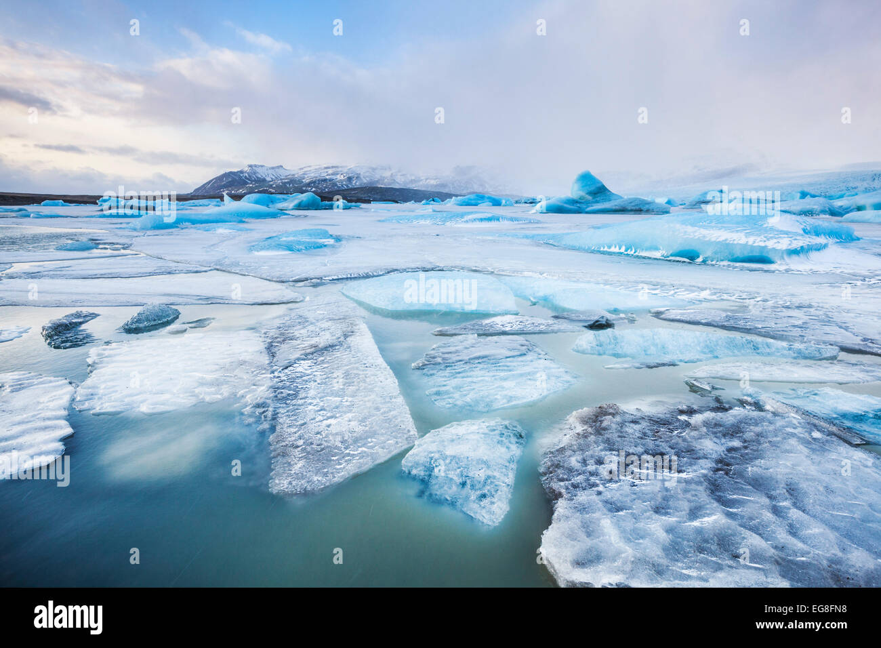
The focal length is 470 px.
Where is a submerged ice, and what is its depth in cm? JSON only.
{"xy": [490, 372], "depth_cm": 493.7}
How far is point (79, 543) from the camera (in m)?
2.977
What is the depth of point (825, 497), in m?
3.191
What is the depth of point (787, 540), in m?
2.937
